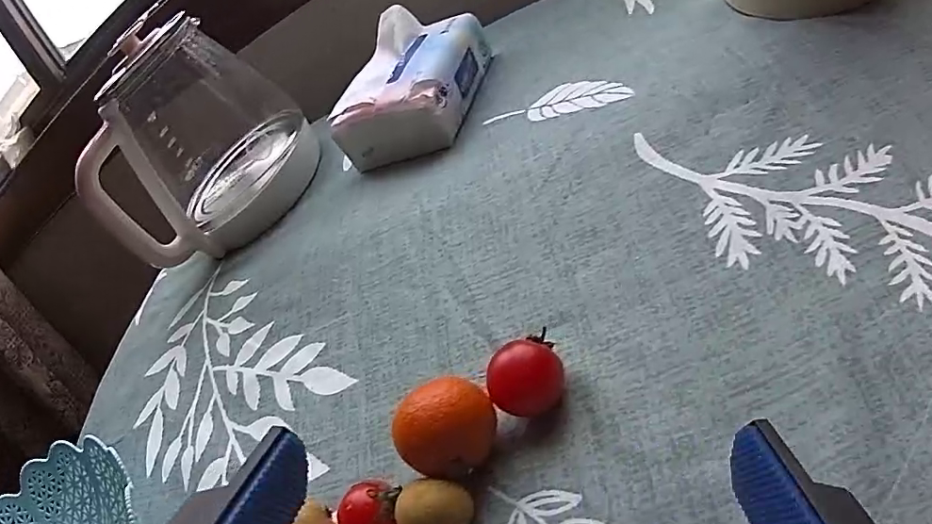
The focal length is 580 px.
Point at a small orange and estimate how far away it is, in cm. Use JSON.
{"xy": [448, 419], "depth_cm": 19.7}
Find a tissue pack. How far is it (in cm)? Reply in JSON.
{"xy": [406, 105], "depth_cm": 37.5}
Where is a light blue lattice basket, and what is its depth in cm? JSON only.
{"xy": [71, 509], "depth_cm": 27.5}
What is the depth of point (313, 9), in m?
0.597
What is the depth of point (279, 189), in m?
0.455
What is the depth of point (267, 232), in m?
0.461
